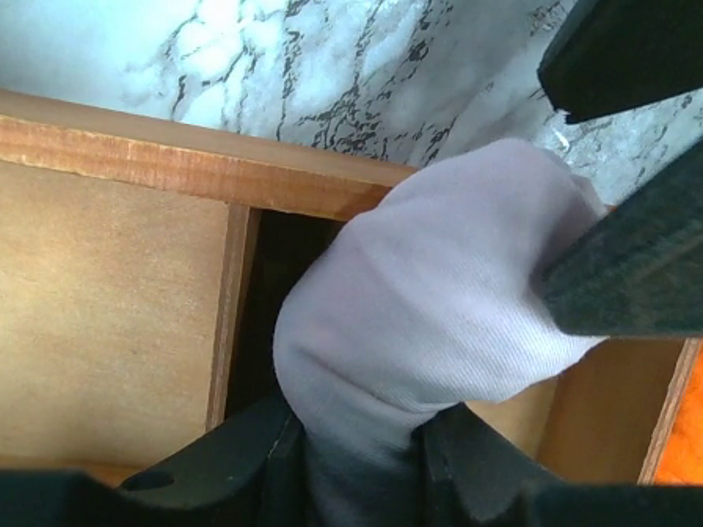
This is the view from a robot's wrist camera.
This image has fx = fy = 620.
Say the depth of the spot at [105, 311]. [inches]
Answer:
around 6.0 inches
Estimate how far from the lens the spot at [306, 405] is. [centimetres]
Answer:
around 9.6 centimetres
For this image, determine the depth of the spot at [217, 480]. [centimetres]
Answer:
around 7.3 centimetres
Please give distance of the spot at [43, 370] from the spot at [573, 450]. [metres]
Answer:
around 0.130 metres
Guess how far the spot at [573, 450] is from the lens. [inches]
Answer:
around 5.5 inches
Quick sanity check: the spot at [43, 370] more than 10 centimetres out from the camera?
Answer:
yes
